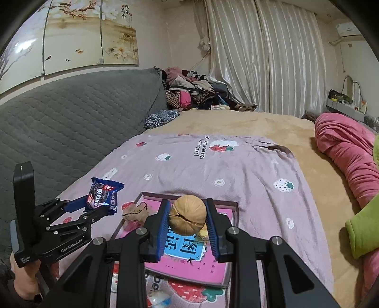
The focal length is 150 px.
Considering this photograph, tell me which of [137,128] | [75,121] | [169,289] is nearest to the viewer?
[169,289]

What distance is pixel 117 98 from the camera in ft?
3.029

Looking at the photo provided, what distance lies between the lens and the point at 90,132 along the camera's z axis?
727mm

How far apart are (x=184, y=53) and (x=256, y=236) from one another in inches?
109.54

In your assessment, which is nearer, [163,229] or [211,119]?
[163,229]

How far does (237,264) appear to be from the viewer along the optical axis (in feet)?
0.160

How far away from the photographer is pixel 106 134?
0.852m

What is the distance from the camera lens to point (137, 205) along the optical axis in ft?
1.406

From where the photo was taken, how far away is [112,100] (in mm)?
887

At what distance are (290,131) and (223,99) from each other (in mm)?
1300

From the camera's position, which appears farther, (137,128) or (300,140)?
(137,128)

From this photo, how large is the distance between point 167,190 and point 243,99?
225.9 cm

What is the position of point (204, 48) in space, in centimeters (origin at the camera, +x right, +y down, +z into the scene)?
(27.5, -196.7, 183.6)

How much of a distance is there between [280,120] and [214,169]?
94.9 centimetres

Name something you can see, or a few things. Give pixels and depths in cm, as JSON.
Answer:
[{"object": "walnut", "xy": [188, 218], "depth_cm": 9.6}, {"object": "crumpled brown wrapper", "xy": [136, 212], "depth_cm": 37.0}]

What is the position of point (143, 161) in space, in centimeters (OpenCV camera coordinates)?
(-21.1, -2.2, 66.2)

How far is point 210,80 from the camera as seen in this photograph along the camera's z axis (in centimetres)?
209.6

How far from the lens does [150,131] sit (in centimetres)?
111.5
